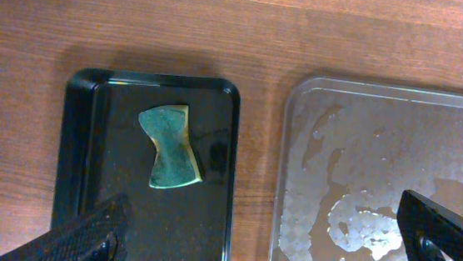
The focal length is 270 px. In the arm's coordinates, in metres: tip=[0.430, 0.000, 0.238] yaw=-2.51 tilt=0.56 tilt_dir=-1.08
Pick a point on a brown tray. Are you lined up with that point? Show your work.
Brown tray: at (400, 153)
Going straight down, the gripper lands at: (248, 156)
Error right in the image: about 0.201 m
Error up in the image: about 0.005 m
Image right, in the arm's axes = (cos(yaw), sin(yaw)) = (cos(-2.51), sin(-2.51)) = (-0.807, -0.590)
Image up, in the arm's axes = (-sin(yaw), cos(yaw)) = (0.590, -0.807)
Move = error right * image right + error up * image up = 0.201 * (-0.807, -0.590) + 0.005 * (0.590, -0.807) = (-0.159, -0.123) m
New position = tip + move = (0.430, 0.000) + (-0.159, -0.123) = (0.271, -0.123) m
Distance to move = sqrt((-0.159)^2 + (-0.123)^2) = 0.201 m
Lined up (within 0.02 m)? 0.201 >= 0.02, so no
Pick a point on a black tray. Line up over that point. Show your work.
Black tray: at (84, 170)
Going straight down, the gripper lands at: (248, 156)
Error right in the image: about -0.193 m
Error up in the image: about -0.018 m
Image right, in the arm's axes = (cos(yaw), sin(yaw)) = (cos(-2.51), sin(-2.51)) = (-0.807, -0.590)
Image up, in the arm's axes = (-sin(yaw), cos(yaw)) = (0.590, -0.807)
Move = error right * image right + error up * image up = -0.193 * (-0.807, -0.590) + (-0.018) * (0.590, -0.807) = (0.145, 0.128) m
New position = tip + move = (0.430, 0.000) + (0.145, 0.128) = (0.575, 0.128) m
Distance to move = sqrt(0.145^2 + 0.128^2) = 0.193 m
Lined up already (within 0.02 m)? 0.193 >= 0.02, so no
